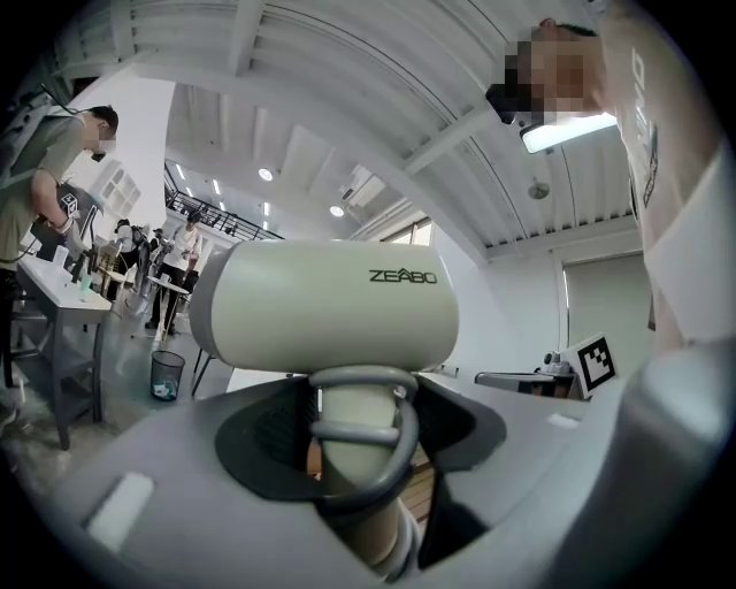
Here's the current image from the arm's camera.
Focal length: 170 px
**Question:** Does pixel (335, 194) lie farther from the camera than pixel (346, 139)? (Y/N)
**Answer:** Y

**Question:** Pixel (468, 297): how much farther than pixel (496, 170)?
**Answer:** 1.4 m

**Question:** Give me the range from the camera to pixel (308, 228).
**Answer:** 7.2 m

